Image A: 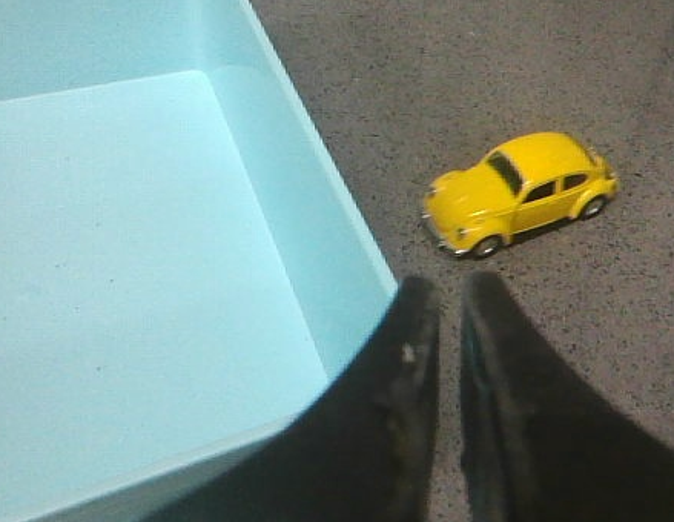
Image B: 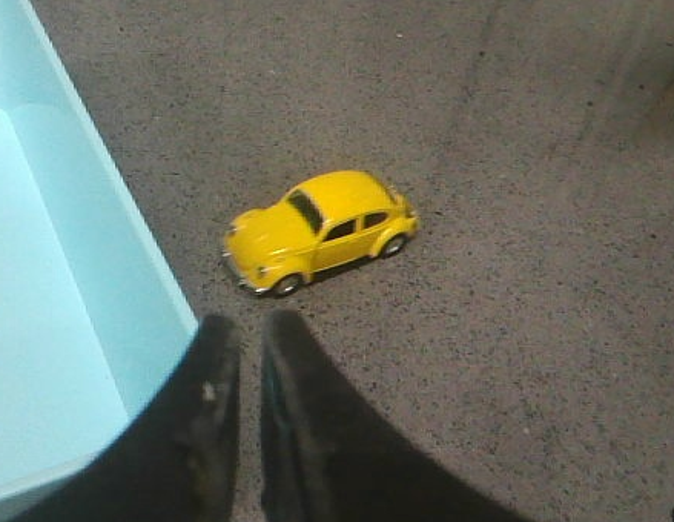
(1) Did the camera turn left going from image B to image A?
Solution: Yes.
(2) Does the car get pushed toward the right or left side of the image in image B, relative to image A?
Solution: Left.
